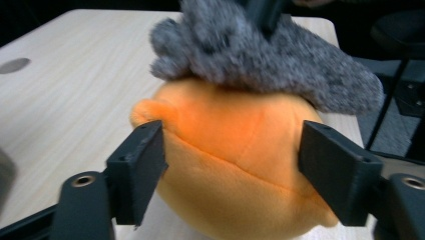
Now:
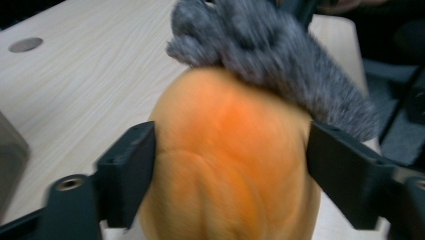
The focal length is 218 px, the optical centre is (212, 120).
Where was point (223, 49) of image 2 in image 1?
[190, 56]
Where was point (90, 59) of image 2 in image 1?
[77, 75]
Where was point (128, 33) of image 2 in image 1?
[114, 47]
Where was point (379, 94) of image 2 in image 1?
hidden
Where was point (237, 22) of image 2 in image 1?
[197, 30]
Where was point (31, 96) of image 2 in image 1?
[18, 115]
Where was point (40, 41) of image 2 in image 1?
[27, 61]
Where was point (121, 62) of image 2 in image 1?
[107, 76]
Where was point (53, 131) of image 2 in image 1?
[40, 148]
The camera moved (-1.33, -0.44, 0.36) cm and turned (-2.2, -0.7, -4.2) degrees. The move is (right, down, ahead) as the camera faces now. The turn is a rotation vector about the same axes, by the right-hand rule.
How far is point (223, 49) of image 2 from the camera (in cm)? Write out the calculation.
Match in image 1: (190, 56)
Lens distortion: small
Corrected for the turn = (190, 56) rotated by (2.2, 0.7, 4.2) degrees = (198, 46)
Parallax in x = 198 - 223 = -25 px
Pixels from centre = 198 - 212 = -14 px
Depth = (focal length * move right - pixels from centre * move ahead) / parallax = (218 * (-1.33) - (-14) * 0.36) / (-25) = (-289.94 - (-5.04)) / (-25) = -284.9 / (-25) = 11.4 cm
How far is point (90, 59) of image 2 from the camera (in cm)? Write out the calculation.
Match in image 1: (77, 75)
Lens distortion: small
Corrected for the turn = (77, 75) rotated by (2.2, 0.7, 4.2) degrees = (83, 57)
Parallax in x = 83 - 90 = -7 px, too small to triangulate
Depth: about 32.6 cm
